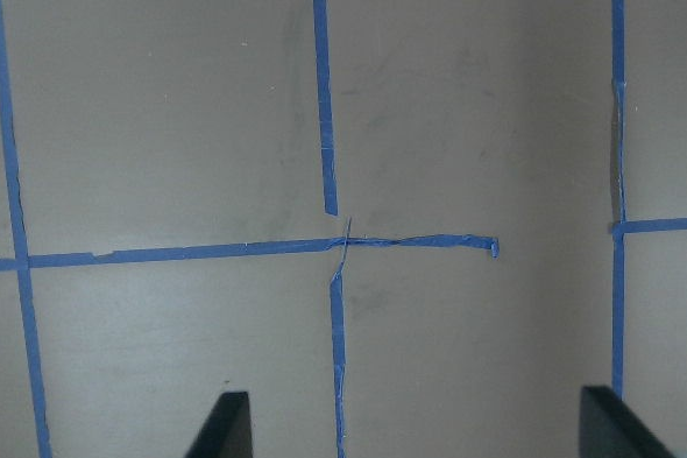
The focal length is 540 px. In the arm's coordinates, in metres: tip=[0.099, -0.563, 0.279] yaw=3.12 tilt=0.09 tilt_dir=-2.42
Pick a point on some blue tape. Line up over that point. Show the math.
Blue tape: at (2, 65)
Where the gripper would land: (366, 264)
Offset right in the image: about -0.273 m
Offset up in the image: about 0.162 m
Image right, in the arm's axes = (cos(yaw), sin(yaw)) = (cos(3.12), sin(3.12)) = (-1.000, 0.022)
Image up, in the arm's axes = (-sin(yaw), cos(yaw)) = (-0.022, -1.000)
Move = offset right * image right + offset up * image up = -0.273 * (-1.000, 0.022) + 0.162 * (-0.022, -1.000) = (0.269, -0.168) m
New position = tip + move = (0.099, -0.563) + (0.269, -0.168) = (0.368, -0.731) m
Length of the move = sqrt(0.269^2 + (-0.168)^2) = 0.317 m
Lined up before the move (within 0.02 m)? 0.317 >= 0.02, so no
